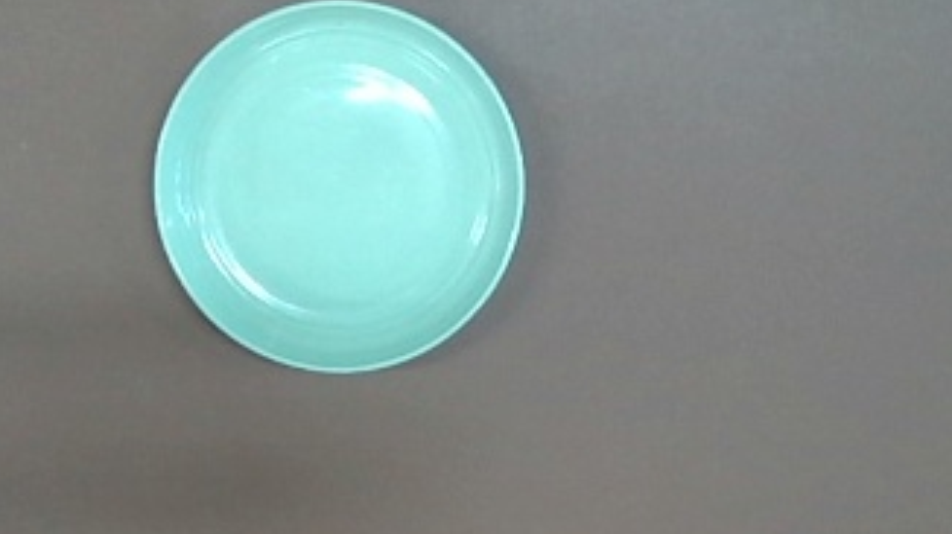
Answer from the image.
the plate seen at (340,167) width, estimated	19.7 cm.
the plate seen at (340,167) camera distance	62.2 cm.
